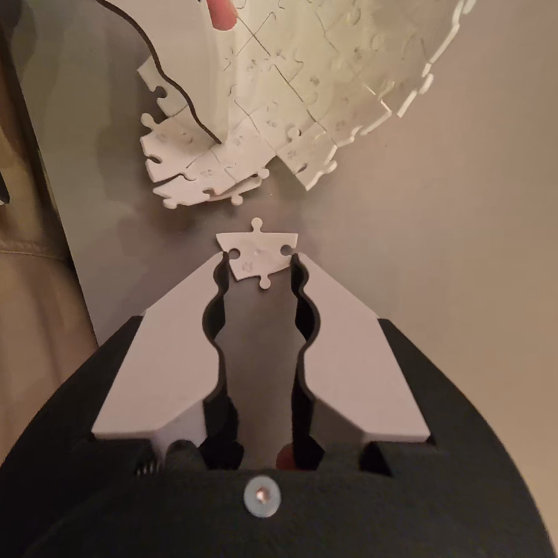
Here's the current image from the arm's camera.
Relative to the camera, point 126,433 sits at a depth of 6.0 centimetres.
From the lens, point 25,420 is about 13.8 centimetres away.
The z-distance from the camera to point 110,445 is 5.8 centimetres.
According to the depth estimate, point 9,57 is 16.3 centimetres from the camera.
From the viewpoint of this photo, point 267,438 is 14.8 centimetres away.
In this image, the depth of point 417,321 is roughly 16.0 centimetres.
